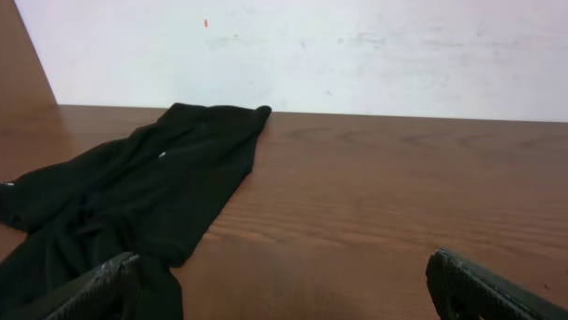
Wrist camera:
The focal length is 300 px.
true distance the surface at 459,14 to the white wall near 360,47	17 centimetres
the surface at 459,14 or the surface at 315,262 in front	the surface at 315,262
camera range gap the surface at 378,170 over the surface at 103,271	36 centimetres
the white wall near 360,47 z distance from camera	54 centimetres
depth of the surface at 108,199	35 centimetres
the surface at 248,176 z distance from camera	42 centimetres
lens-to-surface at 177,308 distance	25 centimetres
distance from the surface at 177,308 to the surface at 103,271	20 centimetres
